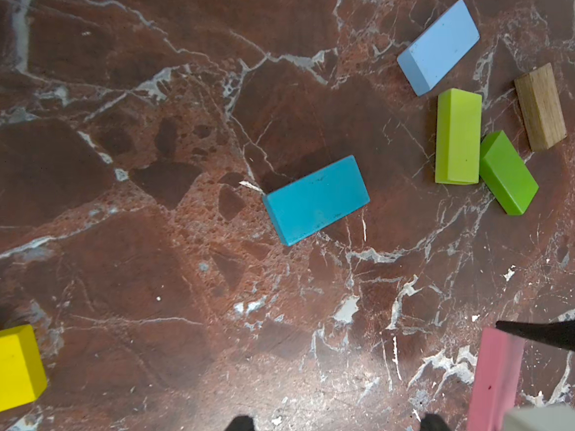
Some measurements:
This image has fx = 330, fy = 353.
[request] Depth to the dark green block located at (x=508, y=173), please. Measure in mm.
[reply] 263 mm
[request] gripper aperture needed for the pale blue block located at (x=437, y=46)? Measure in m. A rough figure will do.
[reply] 0.03 m
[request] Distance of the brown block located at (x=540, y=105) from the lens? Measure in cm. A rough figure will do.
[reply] 27 cm
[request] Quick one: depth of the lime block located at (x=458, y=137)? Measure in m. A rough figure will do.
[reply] 0.24 m
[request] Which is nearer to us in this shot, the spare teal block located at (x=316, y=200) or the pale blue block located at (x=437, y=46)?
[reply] the spare teal block
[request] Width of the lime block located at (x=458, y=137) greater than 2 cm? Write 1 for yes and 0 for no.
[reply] 1
